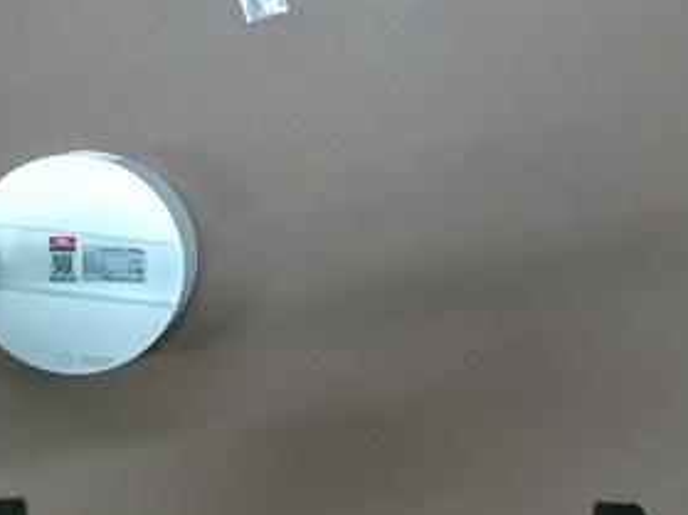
pixel <82, 365> z-depth (cm) = 51.7
viewer distance to pixel <420, 11> (cm) = 51.6
pixel <122, 447> observed depth (cm) = 56.2
distance from camera to pixel <509, 336> (cm) = 54.4
distance between pixel <235, 506> and pixel <270, 156> (cm) = 20.2
